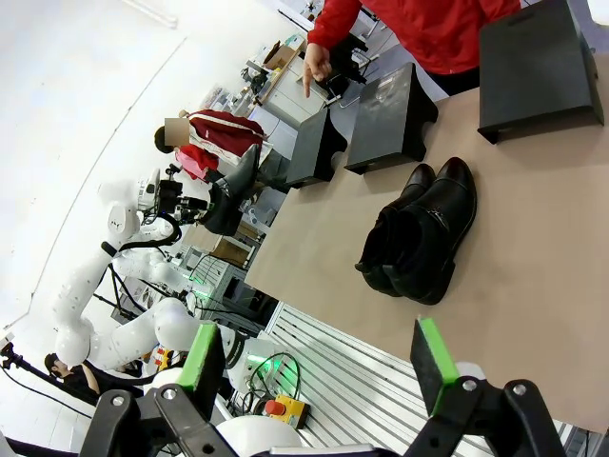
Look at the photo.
Query: Is point x=357, y=272 in excess of 200 centimetres from the lens? Return a boolean.
Result: False
Query: Say whether point x=502, y=262 sits closer to the lens than point x=23, y=122 does. Return a boolean.
Result: True
Query: how far away is point x=136, y=52 from the camera in this shot
Result: 407.8 centimetres
Query: From the camera's point of view, is point x=324, y=179 more than 50 centimetres away? Return a boolean.
Result: True
Query: Would you say point x=485, y=30 or point x=246, y=399 is farther from the camera?
Result: Point x=246, y=399
Query: What's the distance between point x=357, y=272 and point x=246, y=399?
Result: 62.5 centimetres
